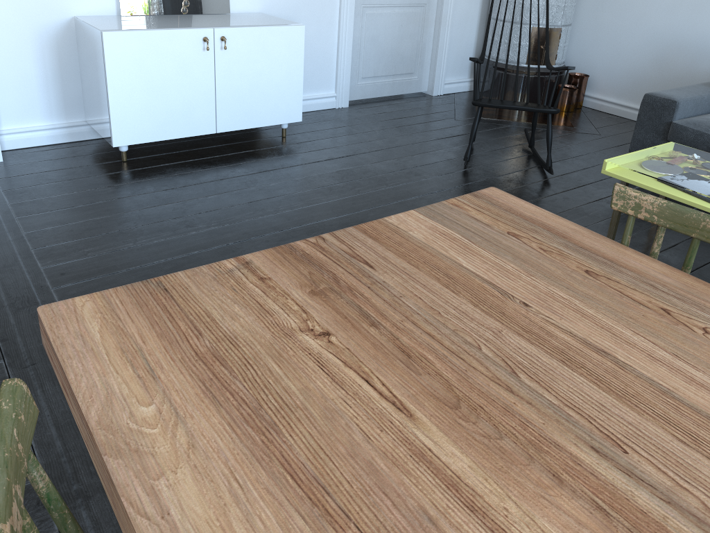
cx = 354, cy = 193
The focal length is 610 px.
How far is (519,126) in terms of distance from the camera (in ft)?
15.3

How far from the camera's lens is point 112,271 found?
2368 mm

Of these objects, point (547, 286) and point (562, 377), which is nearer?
point (562, 377)

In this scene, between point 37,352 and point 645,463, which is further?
point 37,352

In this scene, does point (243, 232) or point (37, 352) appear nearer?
point (37, 352)

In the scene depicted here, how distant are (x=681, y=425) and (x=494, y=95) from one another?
4.74 meters

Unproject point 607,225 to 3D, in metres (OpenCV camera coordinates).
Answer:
(1.27, 0.16, 3.06)

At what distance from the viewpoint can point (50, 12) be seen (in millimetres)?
3398

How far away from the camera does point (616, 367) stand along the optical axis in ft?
2.88

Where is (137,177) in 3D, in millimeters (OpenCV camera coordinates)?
(-1159, -87, 3256)

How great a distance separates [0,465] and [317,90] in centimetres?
425

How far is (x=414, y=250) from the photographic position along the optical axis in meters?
1.17

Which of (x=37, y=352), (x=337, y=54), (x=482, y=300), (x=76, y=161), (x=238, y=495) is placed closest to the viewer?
(x=238, y=495)

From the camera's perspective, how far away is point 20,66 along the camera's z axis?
340 centimetres

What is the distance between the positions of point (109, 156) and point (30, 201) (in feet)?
2.23

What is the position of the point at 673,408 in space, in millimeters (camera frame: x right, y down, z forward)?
(420, 283, 806)

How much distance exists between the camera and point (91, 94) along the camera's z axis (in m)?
3.46

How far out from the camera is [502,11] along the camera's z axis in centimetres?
510

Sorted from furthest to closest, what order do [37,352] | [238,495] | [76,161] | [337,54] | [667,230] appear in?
[337,54]
[76,161]
[667,230]
[37,352]
[238,495]

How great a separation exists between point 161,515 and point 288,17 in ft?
13.2

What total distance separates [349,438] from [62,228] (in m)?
2.33

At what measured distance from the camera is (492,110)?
5.06 m

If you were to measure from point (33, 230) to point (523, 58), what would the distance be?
3.95m
